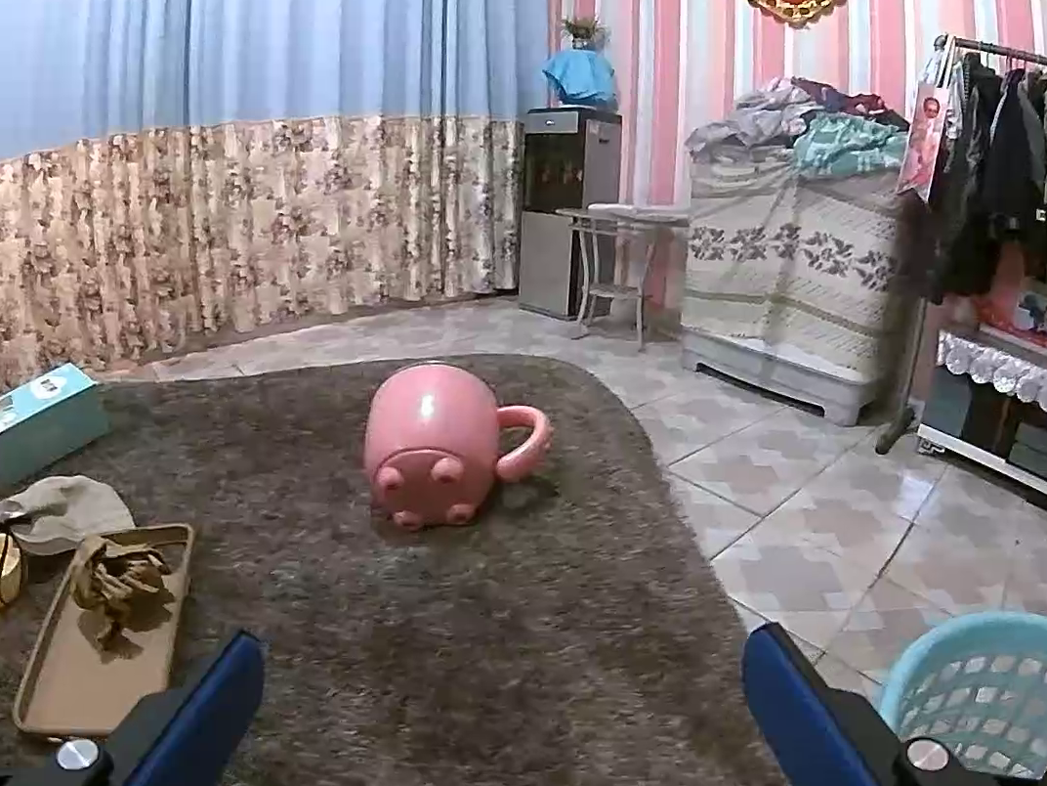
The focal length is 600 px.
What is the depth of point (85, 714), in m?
0.189
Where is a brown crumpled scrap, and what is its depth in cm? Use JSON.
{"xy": [121, 578], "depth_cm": 23.4}
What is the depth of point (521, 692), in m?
0.223
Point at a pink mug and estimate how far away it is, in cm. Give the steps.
Pixel: (443, 454)
Opposite edges: (399, 528), (483, 381)
Span in the image = sqrt((483 - 399)**2 + (528 - 381)**2) = 169 px
Actual span ~ 9.4 cm
Distance = focal length * actual span / span in the image = 600 * 9.4 / 169 = 33.4 cm
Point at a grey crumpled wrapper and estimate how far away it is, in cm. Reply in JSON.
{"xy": [60, 507], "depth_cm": 28.9}
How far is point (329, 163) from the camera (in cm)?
237.3
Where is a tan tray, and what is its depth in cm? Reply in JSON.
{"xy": [92, 674], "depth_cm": 21.0}
